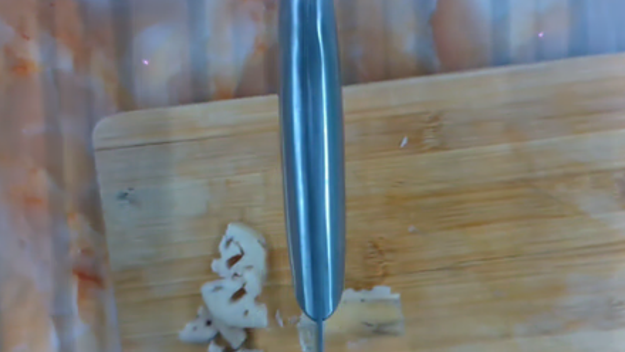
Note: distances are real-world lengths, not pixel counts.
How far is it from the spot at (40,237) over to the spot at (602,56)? 31 cm
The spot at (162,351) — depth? 33 cm
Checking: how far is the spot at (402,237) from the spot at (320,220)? 18 cm
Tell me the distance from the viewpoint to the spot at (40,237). 36 cm
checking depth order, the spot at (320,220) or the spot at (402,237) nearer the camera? the spot at (320,220)
